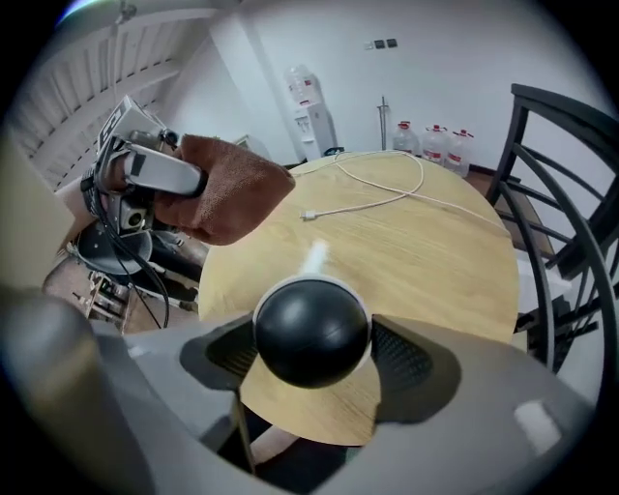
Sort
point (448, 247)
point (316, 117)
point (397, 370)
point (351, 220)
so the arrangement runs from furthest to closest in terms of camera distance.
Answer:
point (316, 117), point (351, 220), point (448, 247), point (397, 370)

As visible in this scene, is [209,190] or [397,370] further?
[209,190]

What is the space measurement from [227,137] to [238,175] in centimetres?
314.8

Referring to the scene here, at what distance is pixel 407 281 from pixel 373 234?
72mm

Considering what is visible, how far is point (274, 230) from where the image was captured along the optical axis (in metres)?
0.242

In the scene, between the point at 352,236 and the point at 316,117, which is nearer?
the point at 352,236

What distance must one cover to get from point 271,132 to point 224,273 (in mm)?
2161

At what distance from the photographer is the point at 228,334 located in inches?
2.72

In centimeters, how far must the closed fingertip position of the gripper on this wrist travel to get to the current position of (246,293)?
11.3

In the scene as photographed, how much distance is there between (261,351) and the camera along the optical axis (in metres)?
0.087

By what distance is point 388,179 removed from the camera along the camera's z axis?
0.242 metres

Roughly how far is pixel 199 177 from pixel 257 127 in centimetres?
231.3

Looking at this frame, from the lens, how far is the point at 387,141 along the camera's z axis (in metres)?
1.290

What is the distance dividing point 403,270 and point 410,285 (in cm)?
1.8

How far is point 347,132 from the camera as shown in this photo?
4.630ft

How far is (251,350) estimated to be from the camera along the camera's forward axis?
8.7cm

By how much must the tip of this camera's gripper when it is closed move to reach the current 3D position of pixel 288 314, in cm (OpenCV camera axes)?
(-0.8, -1.0, -2.2)

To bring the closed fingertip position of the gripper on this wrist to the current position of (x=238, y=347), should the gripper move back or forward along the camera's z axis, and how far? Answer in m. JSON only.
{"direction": "back", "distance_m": 0.032}

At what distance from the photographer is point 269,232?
0.797ft

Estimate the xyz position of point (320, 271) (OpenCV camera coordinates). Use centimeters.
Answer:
(0.8, 3.1, 17.0)

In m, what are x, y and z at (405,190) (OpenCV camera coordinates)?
(0.153, -0.089, 0.211)

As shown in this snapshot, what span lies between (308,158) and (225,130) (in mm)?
1763

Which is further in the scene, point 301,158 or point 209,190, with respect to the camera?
point 301,158

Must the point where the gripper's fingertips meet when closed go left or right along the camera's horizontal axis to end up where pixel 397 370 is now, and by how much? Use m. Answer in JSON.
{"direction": "right", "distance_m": 0.057}

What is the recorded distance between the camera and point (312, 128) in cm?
130.8

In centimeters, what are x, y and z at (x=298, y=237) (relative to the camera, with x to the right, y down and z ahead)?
(-2.2, -1.1, 21.5)

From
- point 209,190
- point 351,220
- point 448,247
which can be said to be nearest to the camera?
point 209,190
